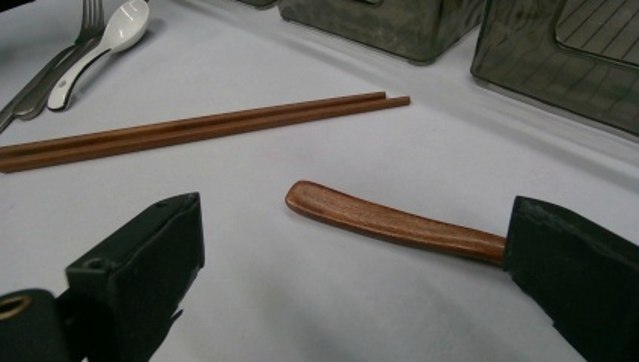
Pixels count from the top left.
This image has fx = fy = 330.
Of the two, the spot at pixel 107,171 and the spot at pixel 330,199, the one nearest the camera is the spot at pixel 330,199.
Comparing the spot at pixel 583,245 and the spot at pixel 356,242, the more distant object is the spot at pixel 356,242.
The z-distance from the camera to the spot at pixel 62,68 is 26.8 centimetres.
